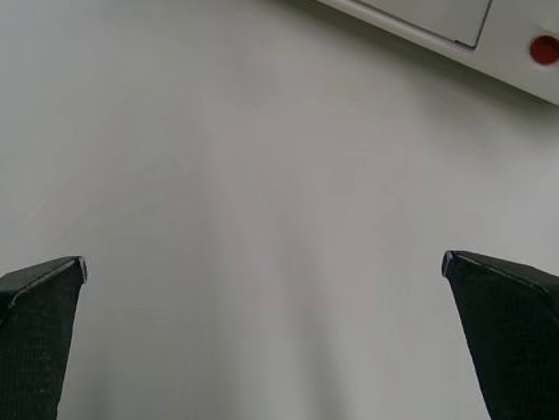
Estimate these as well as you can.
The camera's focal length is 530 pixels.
Find the depth of the spot at [366, 47]. I need it in centimetres. Roughly is fine. Write numbers in words. Answer: twenty-nine centimetres
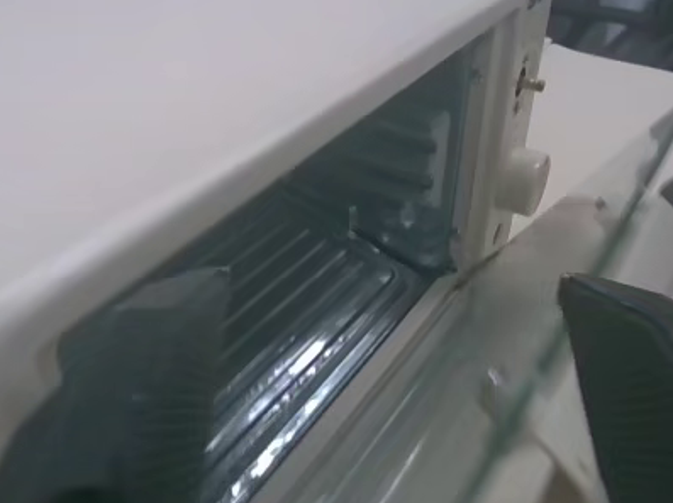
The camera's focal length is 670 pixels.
Find the depth of the spot at [514, 22]. I need it in centimetres. Roughly is fine. Write numbers in words. Answer: twenty-nine centimetres
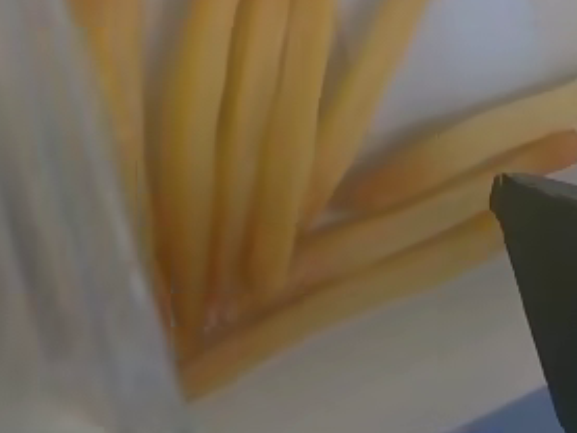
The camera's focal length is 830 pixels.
Find the depth of the spot at [226, 121]. I need it in centimetres. Roughly is fine. Write numbers in words. Answer: thirteen centimetres
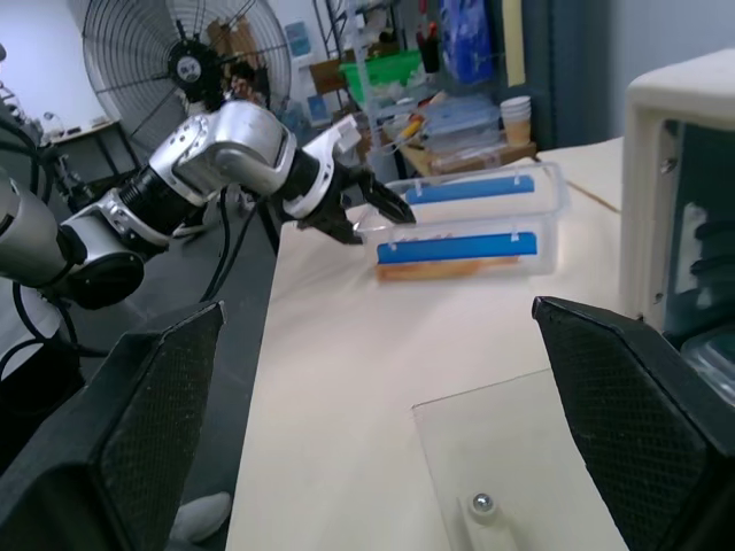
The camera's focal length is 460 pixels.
Find the depth of the spot at [542, 51]. I need it in centimetres. Roughly is fine. Write numbers in words. Answer: ninety-one centimetres
